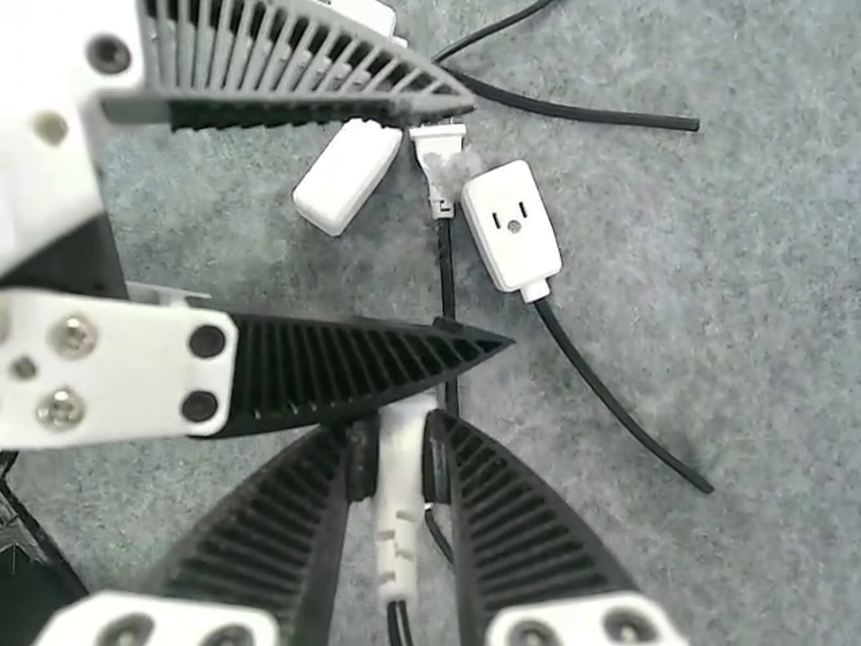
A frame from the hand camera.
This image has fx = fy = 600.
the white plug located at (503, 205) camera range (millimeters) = 253
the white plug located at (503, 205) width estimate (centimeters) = 3.2
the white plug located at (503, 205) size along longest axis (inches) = 2.2
